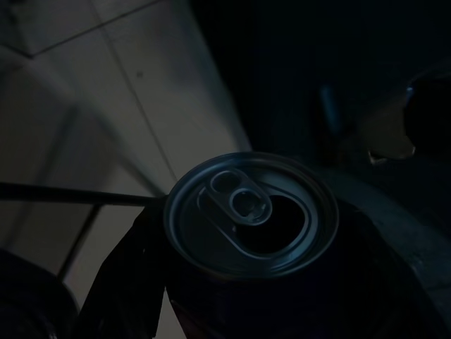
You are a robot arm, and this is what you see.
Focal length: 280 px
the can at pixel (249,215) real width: 4.6 centimeters
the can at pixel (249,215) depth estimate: 7.6 centimeters
